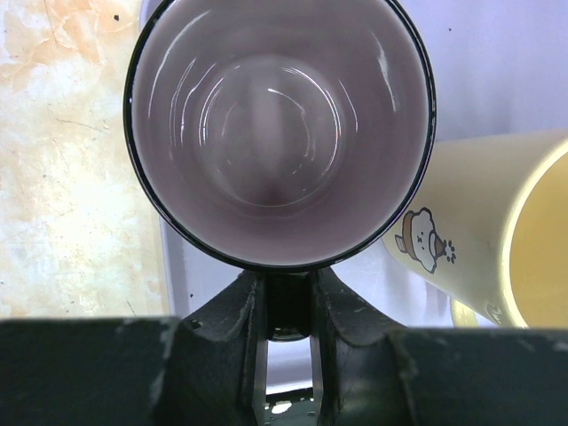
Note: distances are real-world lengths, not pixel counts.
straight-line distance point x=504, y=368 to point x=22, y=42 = 214 mm
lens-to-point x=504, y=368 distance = 32 mm
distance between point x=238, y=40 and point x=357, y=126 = 52 mm
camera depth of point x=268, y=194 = 148 mm
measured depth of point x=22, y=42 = 160 mm
